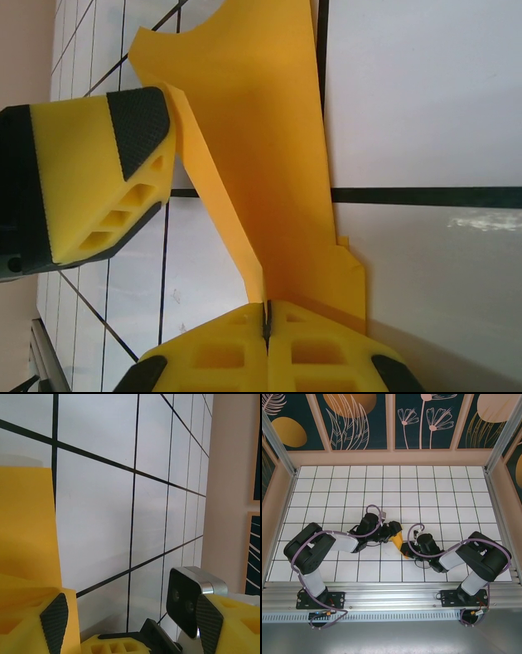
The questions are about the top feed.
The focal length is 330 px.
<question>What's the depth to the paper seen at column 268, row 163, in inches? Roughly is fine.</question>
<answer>4 inches</answer>
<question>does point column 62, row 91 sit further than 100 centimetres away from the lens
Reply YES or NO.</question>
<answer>NO</answer>
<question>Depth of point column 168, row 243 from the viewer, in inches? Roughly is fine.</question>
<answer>7 inches</answer>
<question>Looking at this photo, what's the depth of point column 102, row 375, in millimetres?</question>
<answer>244 millimetres</answer>
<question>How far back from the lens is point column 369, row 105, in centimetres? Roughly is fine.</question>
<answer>8 centimetres</answer>
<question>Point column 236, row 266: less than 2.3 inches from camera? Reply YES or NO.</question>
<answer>NO</answer>
